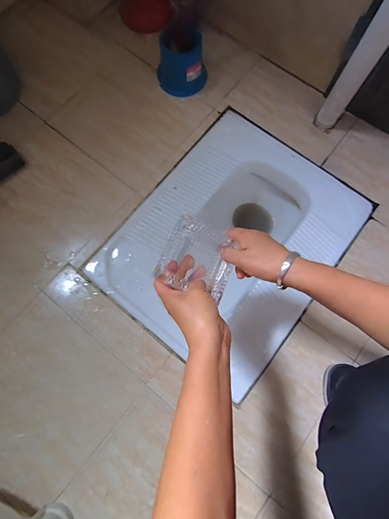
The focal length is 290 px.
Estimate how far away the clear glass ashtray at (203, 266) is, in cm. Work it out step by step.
Opposite edges: (204, 223), (174, 289)
Actual size ≈ 10.7 cm
Apparent size = √((204 − 174)² + (289 − 223)²) = 72 px
Depth = focal length × actual size / apparent size = 290 × 10.7 / 72 = 43.1 cm
